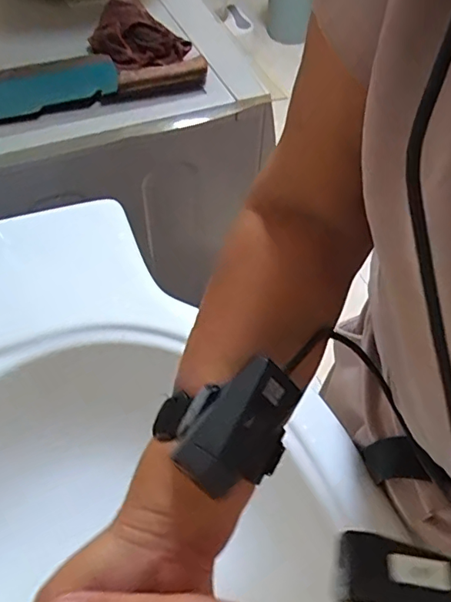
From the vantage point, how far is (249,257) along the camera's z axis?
11.74 inches

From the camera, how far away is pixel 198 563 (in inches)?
10.92

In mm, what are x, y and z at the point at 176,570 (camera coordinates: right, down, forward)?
(-26, 142, 272)

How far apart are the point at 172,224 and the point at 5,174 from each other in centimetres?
26.8

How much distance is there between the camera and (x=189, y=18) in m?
1.07

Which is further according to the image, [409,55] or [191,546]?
[191,546]

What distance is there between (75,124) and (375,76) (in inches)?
20.95

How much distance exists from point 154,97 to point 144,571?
1.931ft

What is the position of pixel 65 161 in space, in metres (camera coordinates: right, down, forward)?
(-0.193, -0.168, 0.639)

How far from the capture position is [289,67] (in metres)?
2.54

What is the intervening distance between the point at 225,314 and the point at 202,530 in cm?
12.0

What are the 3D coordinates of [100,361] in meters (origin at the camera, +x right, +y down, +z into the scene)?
(-0.119, 0.058, 0.500)

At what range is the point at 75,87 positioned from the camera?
741 mm

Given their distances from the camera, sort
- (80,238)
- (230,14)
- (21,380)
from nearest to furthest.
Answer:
(21,380) → (80,238) → (230,14)

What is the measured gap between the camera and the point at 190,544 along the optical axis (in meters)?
0.28

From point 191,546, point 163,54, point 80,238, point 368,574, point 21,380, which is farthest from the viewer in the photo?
point 163,54

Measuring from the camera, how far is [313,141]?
0.907ft

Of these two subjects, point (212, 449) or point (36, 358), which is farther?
point (36, 358)

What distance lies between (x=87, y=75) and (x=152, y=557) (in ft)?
2.20

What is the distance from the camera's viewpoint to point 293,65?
2.53 m

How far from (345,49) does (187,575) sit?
269 millimetres

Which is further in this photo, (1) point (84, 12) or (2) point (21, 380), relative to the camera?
(1) point (84, 12)

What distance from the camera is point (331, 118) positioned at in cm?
26.6
